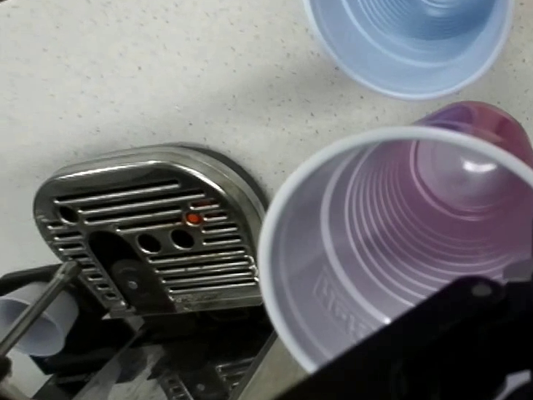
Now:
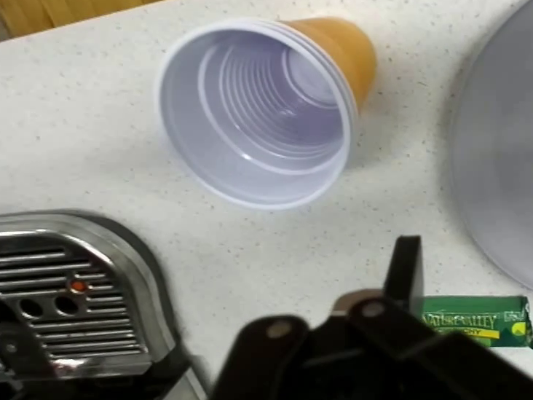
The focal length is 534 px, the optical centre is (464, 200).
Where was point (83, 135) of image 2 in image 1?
[184, 62]
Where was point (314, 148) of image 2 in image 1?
[444, 42]
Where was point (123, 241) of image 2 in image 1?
[232, 171]
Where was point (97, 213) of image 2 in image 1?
[202, 146]
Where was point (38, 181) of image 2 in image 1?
[143, 115]
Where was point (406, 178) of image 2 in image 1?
[522, 86]
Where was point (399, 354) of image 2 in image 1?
on the gripper
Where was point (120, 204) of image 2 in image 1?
[224, 134]
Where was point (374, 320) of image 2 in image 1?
on the gripper
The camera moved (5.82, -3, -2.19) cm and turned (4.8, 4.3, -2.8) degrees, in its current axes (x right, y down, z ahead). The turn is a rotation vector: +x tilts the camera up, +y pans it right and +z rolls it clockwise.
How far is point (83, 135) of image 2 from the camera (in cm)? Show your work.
Match in image 1: (184, 62)
Lens distortion: small
Without the rotation = (184, 62) rotated by (-4.8, -4.3, 2.8) degrees = (143, 89)
Disparity in x = 143 - 83 = 60 px
Pixels from centre = 143 - 464 = -321 px
Depth = (focal length * move right - pixels from centre * move ahead) / disparity = (534 * 5.82 - (-321) * (-2.19)) / 60 = (3107.88 - 702.99) / 60 = 2404.89 / 60 = 40.1 cm
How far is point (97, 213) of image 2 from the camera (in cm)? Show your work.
Match in image 1: (202, 146)
Lens distortion: small
Without the rotation = (202, 146) rotated by (-4.8, -4.3, 2.8) degrees = (154, 175)
Disparity in x = 154 - 97 = 57 px
Pixels from centre = 154 - 464 = -310 px
Depth = (focal length * move right - pixels from centre * move ahead) / disparity = (534 * 5.82 - (-310) * (-2.19)) / 57 = (3107.88 - 678.9) / 57 = 2428.98 / 57 = 42.6 cm
